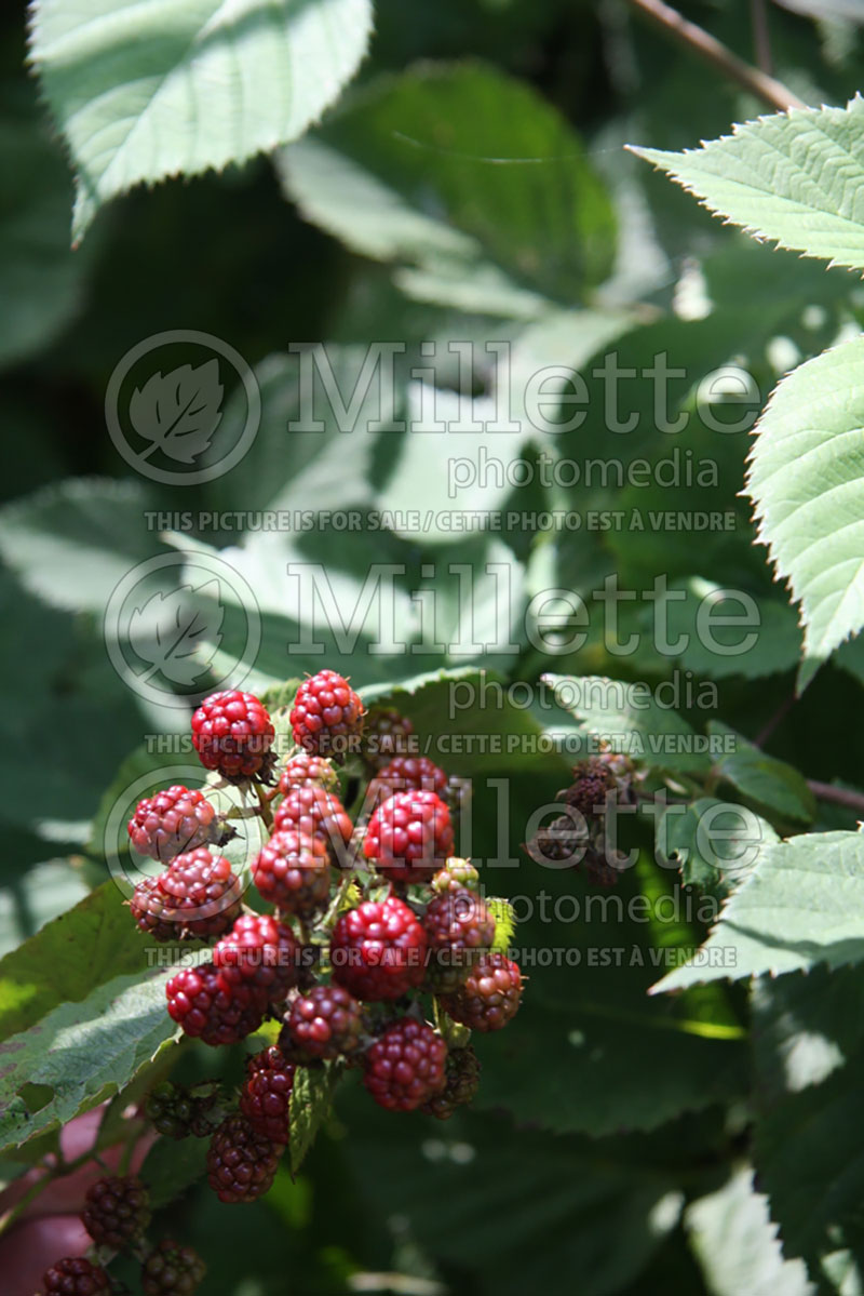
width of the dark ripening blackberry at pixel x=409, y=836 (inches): 0.7
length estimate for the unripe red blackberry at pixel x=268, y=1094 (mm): 16
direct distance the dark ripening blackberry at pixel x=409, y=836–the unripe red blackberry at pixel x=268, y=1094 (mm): 50
